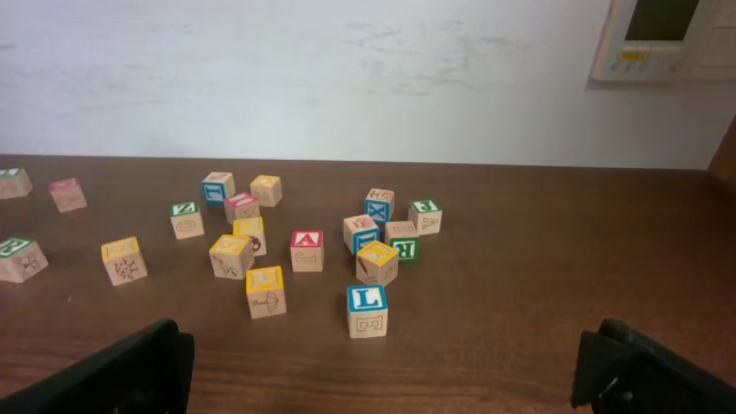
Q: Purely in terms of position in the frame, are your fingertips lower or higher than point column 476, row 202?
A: lower
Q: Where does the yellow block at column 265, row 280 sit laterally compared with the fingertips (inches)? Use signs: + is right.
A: -3.4
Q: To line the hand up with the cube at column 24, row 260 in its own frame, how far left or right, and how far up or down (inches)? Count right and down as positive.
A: [-13.1, 5.0]
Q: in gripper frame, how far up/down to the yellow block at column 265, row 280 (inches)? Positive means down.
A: 4.8
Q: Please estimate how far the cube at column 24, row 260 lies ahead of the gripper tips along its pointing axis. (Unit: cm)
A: 23.2
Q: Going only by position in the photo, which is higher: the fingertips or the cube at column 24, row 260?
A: the cube at column 24, row 260
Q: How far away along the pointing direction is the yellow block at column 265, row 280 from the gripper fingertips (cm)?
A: 19.4
